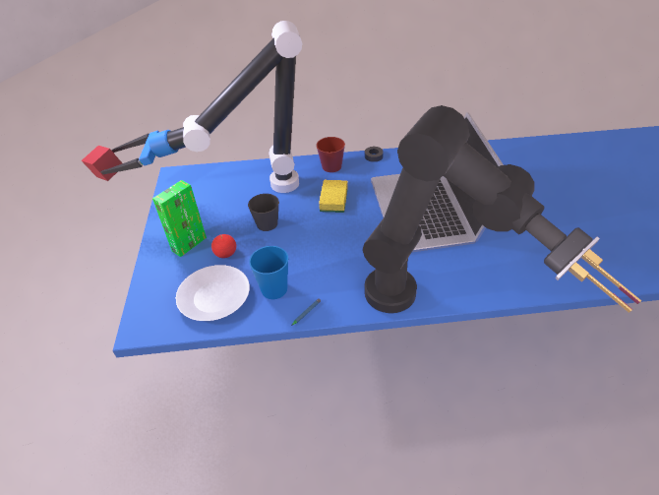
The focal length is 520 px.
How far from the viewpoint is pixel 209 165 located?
165.3cm

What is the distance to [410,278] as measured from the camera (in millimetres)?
1228

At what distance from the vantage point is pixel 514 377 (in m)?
1.812

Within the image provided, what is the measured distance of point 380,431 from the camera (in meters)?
1.704

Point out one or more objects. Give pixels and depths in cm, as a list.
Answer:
- block (101, 161): 136.6 cm
- cup (270, 264): 125.9 cm

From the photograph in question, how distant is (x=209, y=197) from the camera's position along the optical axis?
1.540 metres

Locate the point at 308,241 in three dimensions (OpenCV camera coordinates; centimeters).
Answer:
(-5.6, -1.6, 138.5)

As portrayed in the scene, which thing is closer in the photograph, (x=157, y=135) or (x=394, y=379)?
(x=157, y=135)

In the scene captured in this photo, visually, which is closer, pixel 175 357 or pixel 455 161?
pixel 455 161

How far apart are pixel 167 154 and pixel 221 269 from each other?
0.330 m

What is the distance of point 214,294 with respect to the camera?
4.150 ft

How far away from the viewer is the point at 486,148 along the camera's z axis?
1.324 meters

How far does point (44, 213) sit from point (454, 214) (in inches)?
82.77

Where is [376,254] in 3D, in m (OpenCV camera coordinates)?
(0.099, 0.014, 1.095)

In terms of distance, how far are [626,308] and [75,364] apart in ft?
5.999

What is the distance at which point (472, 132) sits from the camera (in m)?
1.397

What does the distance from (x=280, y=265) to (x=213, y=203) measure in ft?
1.261

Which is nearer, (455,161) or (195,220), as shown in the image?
(455,161)
